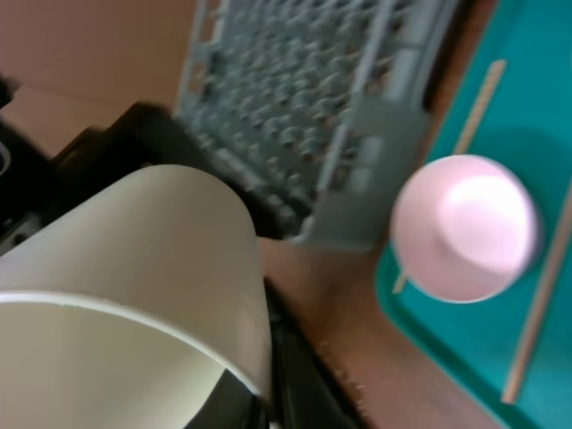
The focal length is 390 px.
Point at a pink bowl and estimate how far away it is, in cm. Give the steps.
Position in the image: (465, 219)
Edge pixels: (437, 161), (491, 296)
Apparent size = √((491 - 437)² + (296 - 161)²) = 145 px
Real size ≈ 11.7 cm
Depth = focal length · real size / apparent size = 390 · 11.7 / 145 = 31.5 cm
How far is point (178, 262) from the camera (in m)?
0.08
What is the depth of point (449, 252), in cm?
34.5
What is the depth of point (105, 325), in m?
0.12
